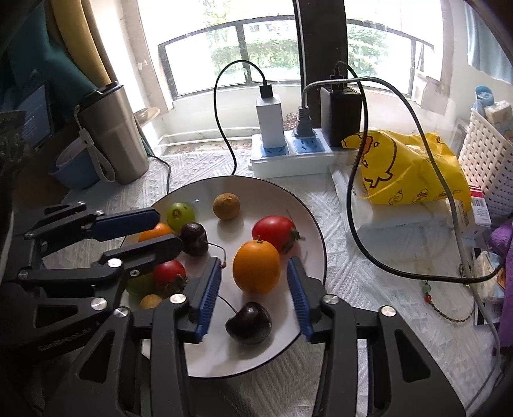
Prompt: Can the hand, opened 2 cm, get around the orange fruit at (257, 259)? True or false?
Response: False.

Prompt: Of the white power strip at (307, 157) and the orange fruit at (257, 259), which one is farther from the camera?
Response: The white power strip.

Prompt: The white power strip at (307, 157) is how far from the orange fruit at (257, 259)? Use cm. Round it.
Response: 14 cm.

